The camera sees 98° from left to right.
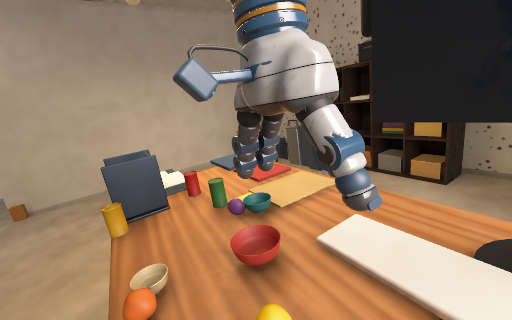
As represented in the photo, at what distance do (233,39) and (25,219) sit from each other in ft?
14.502

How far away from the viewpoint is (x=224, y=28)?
428.5cm

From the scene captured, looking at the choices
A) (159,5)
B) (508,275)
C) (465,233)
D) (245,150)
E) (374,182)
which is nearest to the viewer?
(245,150)

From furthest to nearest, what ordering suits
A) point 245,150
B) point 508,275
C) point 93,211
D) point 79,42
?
point 79,42 > point 93,211 > point 508,275 > point 245,150

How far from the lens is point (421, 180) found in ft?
7.965

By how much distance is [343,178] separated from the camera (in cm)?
15.5

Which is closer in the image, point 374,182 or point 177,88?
point 374,182

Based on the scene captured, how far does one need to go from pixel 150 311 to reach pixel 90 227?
9.104 feet

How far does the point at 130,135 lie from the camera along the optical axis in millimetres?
3713

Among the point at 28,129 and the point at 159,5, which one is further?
the point at 159,5

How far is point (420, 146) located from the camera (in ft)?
8.782

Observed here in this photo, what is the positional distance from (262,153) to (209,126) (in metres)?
4.285

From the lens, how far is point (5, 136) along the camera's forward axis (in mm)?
2958

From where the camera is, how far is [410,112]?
0.458 meters

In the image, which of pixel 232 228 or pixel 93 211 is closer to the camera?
pixel 232 228

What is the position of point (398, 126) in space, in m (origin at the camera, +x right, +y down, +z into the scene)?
(1.669, -0.392, 2.620)

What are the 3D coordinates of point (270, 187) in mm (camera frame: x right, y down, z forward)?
(59, 112, 914)

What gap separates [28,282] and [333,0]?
15.015 ft

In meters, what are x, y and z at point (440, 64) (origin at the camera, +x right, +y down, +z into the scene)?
(0.328, -0.170, 0.398)

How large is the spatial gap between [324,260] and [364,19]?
53.9 cm

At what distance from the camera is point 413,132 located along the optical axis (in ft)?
8.325

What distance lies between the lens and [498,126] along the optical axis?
2140 millimetres

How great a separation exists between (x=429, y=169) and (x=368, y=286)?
100.79 inches
